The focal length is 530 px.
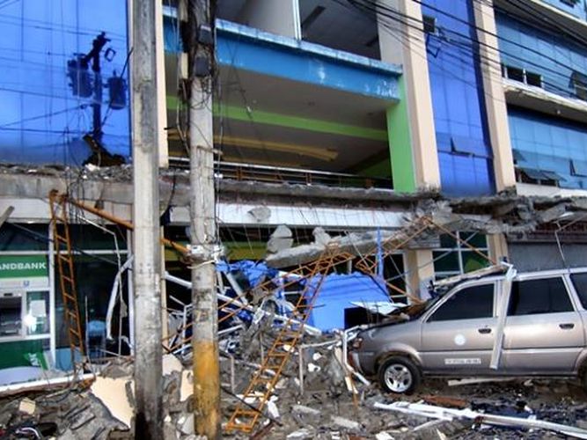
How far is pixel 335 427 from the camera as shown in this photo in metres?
7.02

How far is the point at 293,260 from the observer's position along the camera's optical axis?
1205cm

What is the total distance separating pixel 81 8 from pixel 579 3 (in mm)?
21962

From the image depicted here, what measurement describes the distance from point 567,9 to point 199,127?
22642mm

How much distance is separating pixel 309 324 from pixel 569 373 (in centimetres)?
572

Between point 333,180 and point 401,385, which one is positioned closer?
point 401,385

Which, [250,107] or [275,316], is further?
[250,107]

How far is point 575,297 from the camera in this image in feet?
25.8

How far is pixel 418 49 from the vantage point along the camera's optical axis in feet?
54.8

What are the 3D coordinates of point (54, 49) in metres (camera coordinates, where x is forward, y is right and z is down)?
(11.45, -5.11, -3.63)

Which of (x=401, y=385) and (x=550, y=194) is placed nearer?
(x=401, y=385)

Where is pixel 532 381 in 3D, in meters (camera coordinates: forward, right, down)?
(8.66, 3.92, 2.64)

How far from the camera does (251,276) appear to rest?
39.9 ft

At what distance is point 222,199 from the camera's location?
12.6 m

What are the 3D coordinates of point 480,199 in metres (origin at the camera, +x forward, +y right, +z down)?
(15.93, 5.61, -0.62)

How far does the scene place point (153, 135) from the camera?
248 inches

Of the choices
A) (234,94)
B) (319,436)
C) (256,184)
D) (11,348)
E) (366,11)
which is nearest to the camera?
(319,436)

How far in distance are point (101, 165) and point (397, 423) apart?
8.00m

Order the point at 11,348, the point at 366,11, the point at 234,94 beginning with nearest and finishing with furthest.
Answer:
the point at 11,348 < the point at 234,94 < the point at 366,11

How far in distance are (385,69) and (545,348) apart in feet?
35.4

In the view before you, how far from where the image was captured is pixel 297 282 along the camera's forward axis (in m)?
11.9

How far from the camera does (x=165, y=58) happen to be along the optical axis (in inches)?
516

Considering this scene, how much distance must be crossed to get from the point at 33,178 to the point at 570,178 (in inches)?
783
